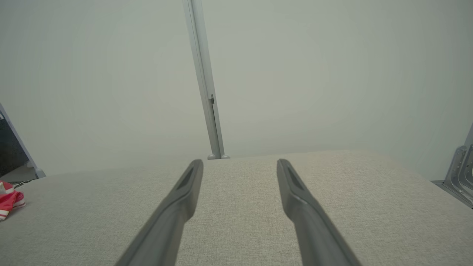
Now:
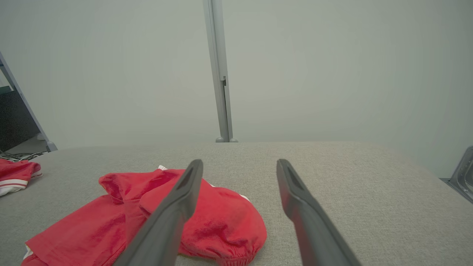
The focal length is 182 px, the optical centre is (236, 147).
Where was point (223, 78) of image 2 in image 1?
[211, 96]
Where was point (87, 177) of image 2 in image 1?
[70, 204]
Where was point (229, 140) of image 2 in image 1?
[220, 157]
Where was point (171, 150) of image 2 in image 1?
[159, 171]
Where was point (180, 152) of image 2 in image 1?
[168, 172]
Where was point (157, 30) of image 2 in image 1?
[144, 54]
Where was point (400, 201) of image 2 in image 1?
[392, 208]
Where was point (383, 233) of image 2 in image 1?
[377, 244]
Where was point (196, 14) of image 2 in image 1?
[181, 38]
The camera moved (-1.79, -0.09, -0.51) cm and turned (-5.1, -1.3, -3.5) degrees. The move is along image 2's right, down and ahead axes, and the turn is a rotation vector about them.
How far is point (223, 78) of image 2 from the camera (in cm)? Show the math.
Match in image 1: (211, 96)
Lens distortion: small
Corrected for the turn = (211, 96) rotated by (5.1, 1.3, 3.5) degrees = (218, 77)
Disparity in x = 218 - 223 = -5 px, too small to triangulate
Depth ≈ 69.5 cm
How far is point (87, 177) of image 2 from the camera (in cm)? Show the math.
Match in image 1: (70, 204)
Lens distortion: too large to triangulate
Depth ≈ 38.4 cm
